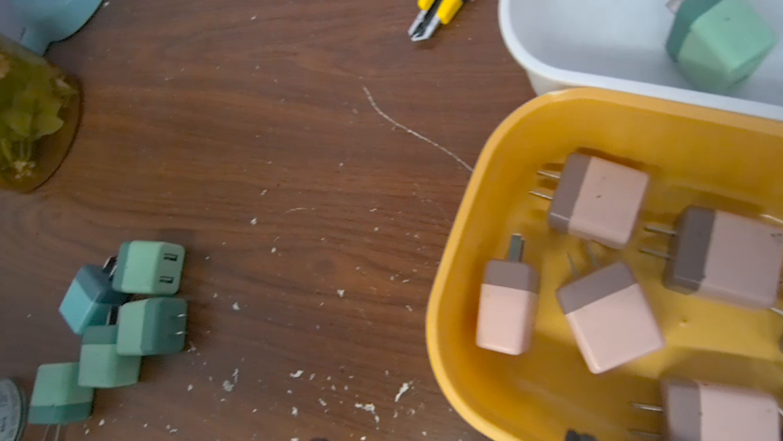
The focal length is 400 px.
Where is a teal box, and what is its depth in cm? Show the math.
Location: (150, 320)
Opposite edges: (117, 326), (185, 326)
Apparent size = 185 − 117 = 68 px
True size ≈ 5.5 cm
Depth = focal length × true size ÷ apparent size = 400 × 5.5 ÷ 68 = 32.4 cm
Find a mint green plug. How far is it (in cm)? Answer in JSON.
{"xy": [721, 41], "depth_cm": 20.6}
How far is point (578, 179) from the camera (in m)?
0.229
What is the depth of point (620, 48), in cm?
27.0
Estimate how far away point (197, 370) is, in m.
0.332
